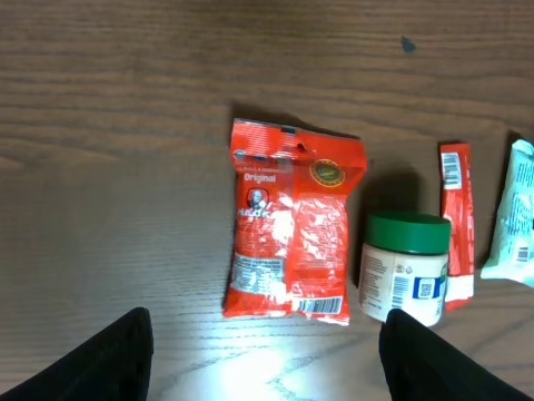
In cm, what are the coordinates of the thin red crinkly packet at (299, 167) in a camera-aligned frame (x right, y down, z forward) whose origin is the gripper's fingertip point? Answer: 2.9, -6.0, 19.2
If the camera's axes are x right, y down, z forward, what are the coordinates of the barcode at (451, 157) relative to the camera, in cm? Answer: 17.0, -3.9, 32.7
